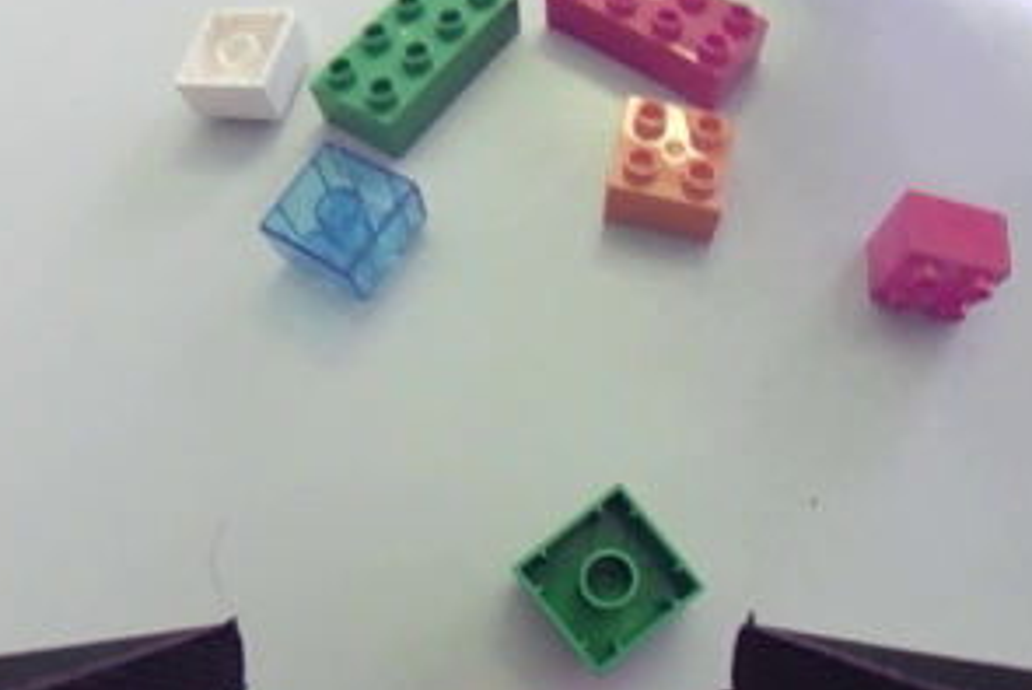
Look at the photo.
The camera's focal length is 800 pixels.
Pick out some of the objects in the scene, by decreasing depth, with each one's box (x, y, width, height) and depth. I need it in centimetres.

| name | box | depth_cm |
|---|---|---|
| white toy brick | [175, 11, 133, 108] | 21.7 |
| translucent blue toy brick | [262, 144, 165, 157] | 19.9 |
| orange toy brick | [605, 95, 126, 147] | 19.6 |
| green toy brick | [514, 487, 189, 185] | 17.8 |
| pink toy brick | [868, 189, 143, 130] | 17.3 |

